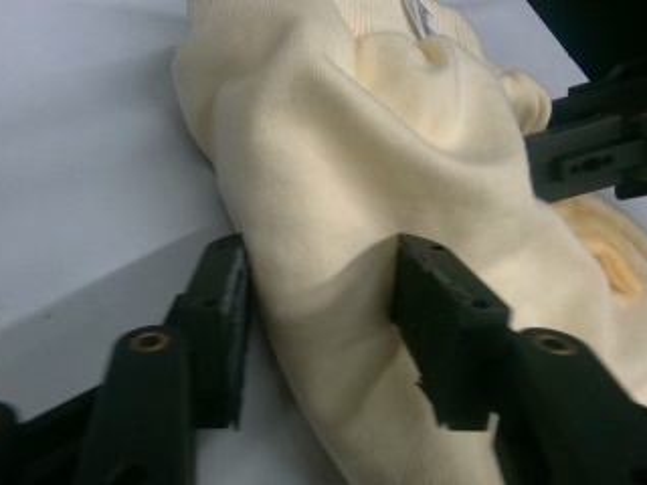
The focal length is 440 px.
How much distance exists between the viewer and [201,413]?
71 millimetres

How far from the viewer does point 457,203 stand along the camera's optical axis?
103 millimetres

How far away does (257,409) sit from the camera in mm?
105

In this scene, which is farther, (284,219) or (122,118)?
(122,118)

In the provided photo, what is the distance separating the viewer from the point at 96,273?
0.094 metres

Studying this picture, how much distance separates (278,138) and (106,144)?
5.1 cm

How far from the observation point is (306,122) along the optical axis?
3.60 inches

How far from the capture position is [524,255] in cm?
12.7

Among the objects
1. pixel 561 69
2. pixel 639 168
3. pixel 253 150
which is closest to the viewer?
pixel 253 150

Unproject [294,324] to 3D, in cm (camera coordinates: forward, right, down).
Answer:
(9.3, -0.6, 1.7)

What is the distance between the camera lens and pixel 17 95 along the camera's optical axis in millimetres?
101

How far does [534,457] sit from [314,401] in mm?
43

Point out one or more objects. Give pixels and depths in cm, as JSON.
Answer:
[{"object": "sweatshirt", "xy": [342, 203], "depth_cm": 9.5}]

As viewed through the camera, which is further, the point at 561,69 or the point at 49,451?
the point at 561,69

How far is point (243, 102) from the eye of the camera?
90mm

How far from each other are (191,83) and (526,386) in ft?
0.290

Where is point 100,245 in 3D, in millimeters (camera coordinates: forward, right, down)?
(97, -52, 1)

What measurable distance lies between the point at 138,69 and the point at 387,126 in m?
0.079
